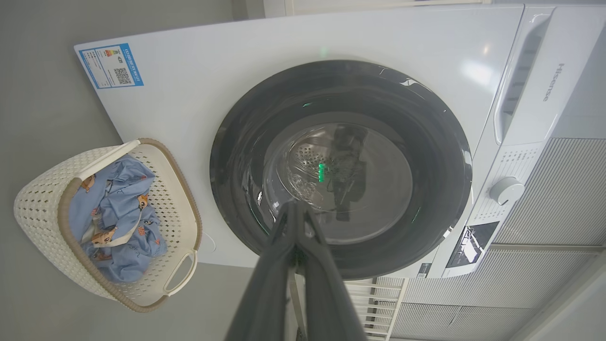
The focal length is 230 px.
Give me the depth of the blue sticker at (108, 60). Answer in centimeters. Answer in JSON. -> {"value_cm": 36}
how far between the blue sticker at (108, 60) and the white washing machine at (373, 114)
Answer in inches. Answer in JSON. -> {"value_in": 17}
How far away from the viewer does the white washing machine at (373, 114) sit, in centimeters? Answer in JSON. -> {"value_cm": 35}
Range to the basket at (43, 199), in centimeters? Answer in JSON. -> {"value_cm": 28}
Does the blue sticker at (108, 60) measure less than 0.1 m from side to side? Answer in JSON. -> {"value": true}
